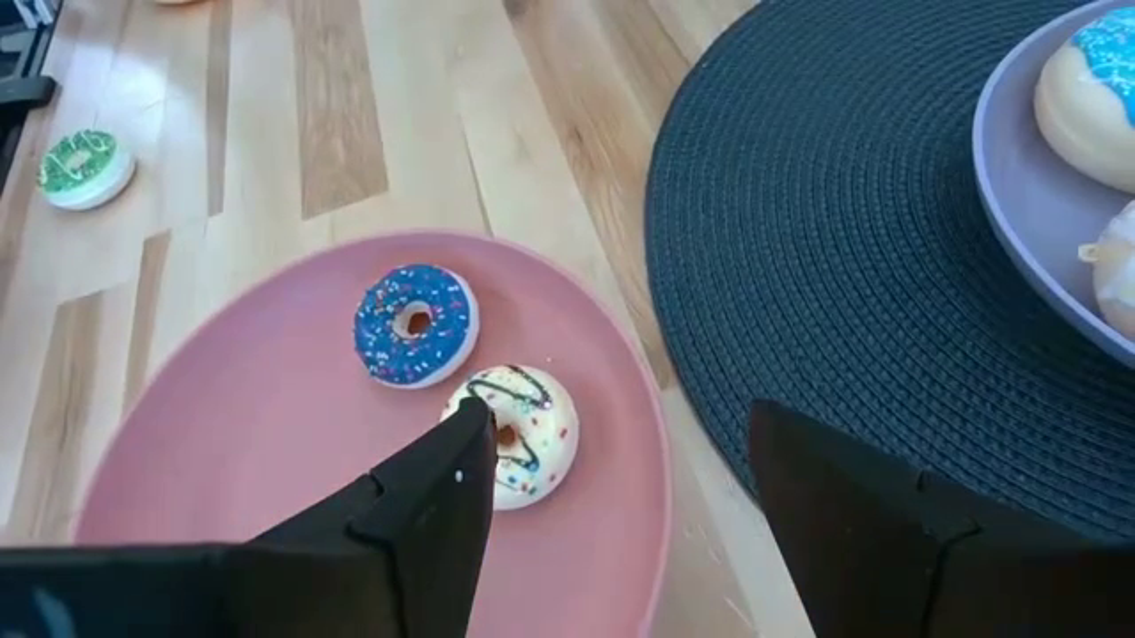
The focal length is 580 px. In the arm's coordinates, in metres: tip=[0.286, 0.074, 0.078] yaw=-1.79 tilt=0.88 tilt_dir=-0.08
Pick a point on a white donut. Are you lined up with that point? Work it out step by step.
White donut: at (515, 435)
Where the gripper would land, going straight down: (641, 508)
Error right in the picture ≈ -0.039 m
Error up in the picture ≈ 0.024 m
Picture right, in the arm's axes = (cos(yaw), sin(yaw)) = (cos(-1.79), sin(-1.79)) = (-0.217, -0.976)
Picture up, in the arm's axes = (-sin(yaw), cos(yaw)) = (0.976, -0.217)
Move = error right × picture right + error up × picture up = -0.039 × (-0.217, -0.976) + 0.024 × (0.976, -0.217) = (0.032, 0.033) m
Target = tip + move = (0.286, 0.074) + (0.032, 0.033) = (0.318, 0.107) m
Length of the move = √(0.032² + 0.033²) = 0.046 m
Lined up (within 0.02 m)? 0.046 ≥ 0.02, so no
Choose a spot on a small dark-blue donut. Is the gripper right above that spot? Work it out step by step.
Small dark-blue donut: at (414, 326)
Where the gripper would land, going straight down: (641, 508)
Error right in the picture ≈ -0.080 m
Error up in the picture ≈ 0.067 m
Picture right, in the arm's axes = (cos(yaw), sin(yaw)) = (cos(-1.79), sin(-1.79)) = (-0.217, -0.976)
Picture up, in the arm's axes = (-sin(yaw), cos(yaw)) = (0.976, -0.217)
Move = error right × picture right + error up × picture up = -0.080 × (-0.217, -0.976) + 0.067 × (0.976, -0.217) = (0.083, 0.064) m
Target = tip + move = (0.286, 0.074) + (0.083, 0.064) = (0.369, 0.138) m
Length of the move = √(0.083² + 0.064²) = 0.105 m
Lined up (within 0.02 m)? 0.105 ≥ 0.02, so no
